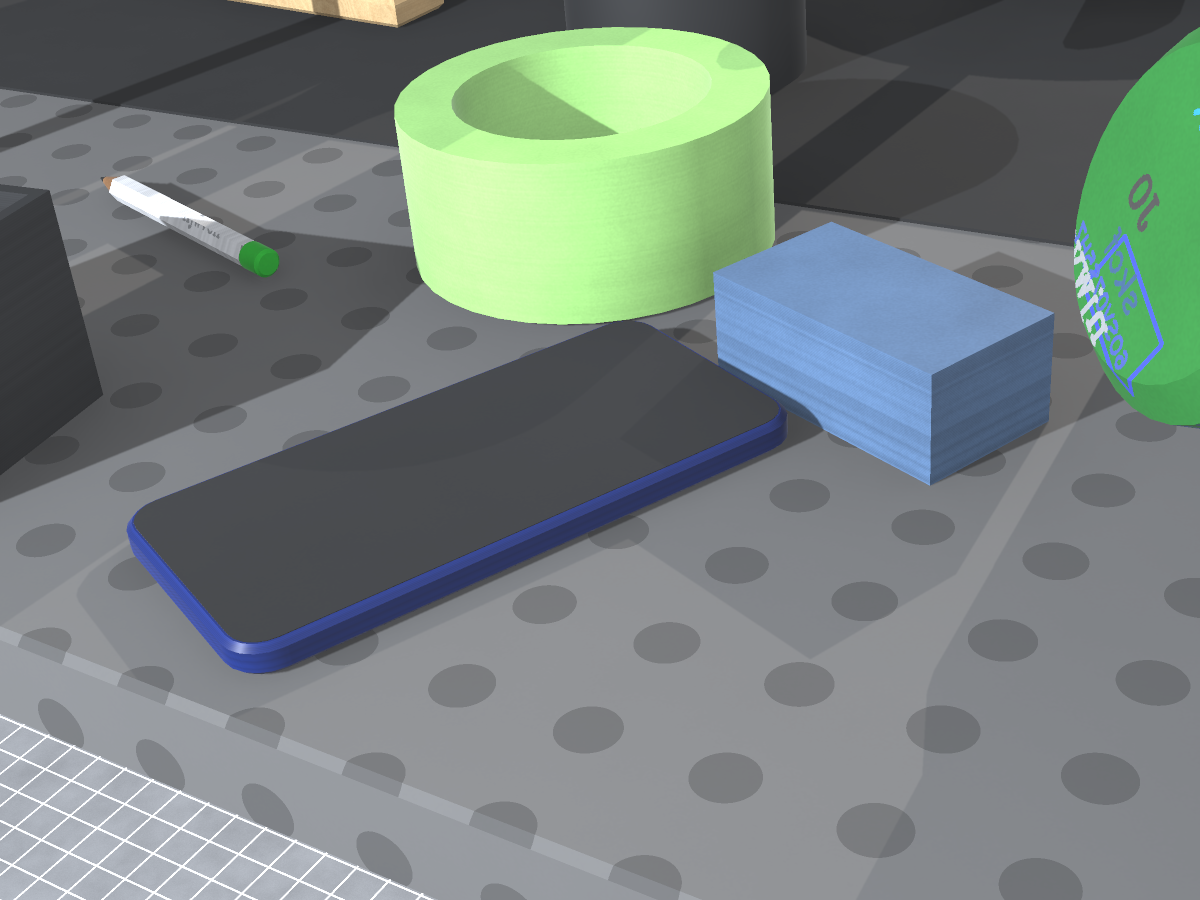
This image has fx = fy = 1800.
- range to the pencil at column 194, row 225: 56.7 cm
- range to the spot at pixel column 779, row 337: 44.5 cm
- range to the phone at column 445, row 491: 42.0 cm
- range to the spot at pixel column 102, row 158: 64.4 cm
- range to the spot at pixel column 353, row 125: 64.8 cm
- range to the block at column 886, row 349: 41.6 cm
- real distance the pencil at column 194, row 225 to the phone at column 445, row 491: 19.1 cm
- Distance (the spot at pixel column 353, row 125, the block at column 886, row 349): 29.4 cm
